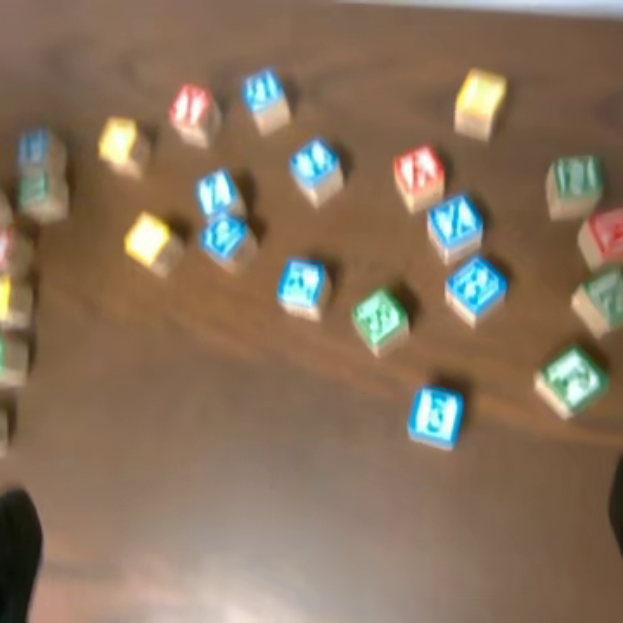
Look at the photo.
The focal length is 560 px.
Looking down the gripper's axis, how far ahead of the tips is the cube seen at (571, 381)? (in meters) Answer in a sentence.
Along where the gripper points, the separation between its tips and the cube seen at (571, 381) is 0.232 metres.
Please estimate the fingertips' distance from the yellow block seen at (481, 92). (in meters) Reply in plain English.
Distance from the fingertips to the yellow block seen at (481, 92): 0.410 metres.
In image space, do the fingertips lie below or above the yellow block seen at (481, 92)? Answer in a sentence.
In the photo, the fingertips are below the yellow block seen at (481, 92).
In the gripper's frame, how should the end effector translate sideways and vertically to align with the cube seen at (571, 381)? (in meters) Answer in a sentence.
To center the cube seen at (571, 381) on the tool axis, the gripper moves 0.166 metres to the right and 0.117 metres down.
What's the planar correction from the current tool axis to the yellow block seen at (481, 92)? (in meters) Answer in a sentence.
In the tool frame, pointing the fingers straight at the yellow block seen at (481, 92) calls for a shift of 0.131 metres to the right and 0.044 metres up.
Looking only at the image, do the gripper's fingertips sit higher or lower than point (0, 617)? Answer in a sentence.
In the image, the gripper's fingertips appear higher than point (0, 617).
